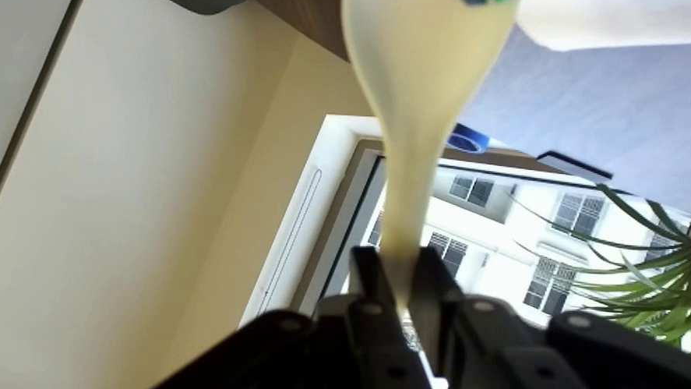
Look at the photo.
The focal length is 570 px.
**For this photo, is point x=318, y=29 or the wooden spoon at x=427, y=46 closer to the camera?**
The wooden spoon at x=427, y=46.

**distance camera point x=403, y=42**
13.9 cm.

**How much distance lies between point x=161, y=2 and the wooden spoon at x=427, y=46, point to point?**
156.7 cm.

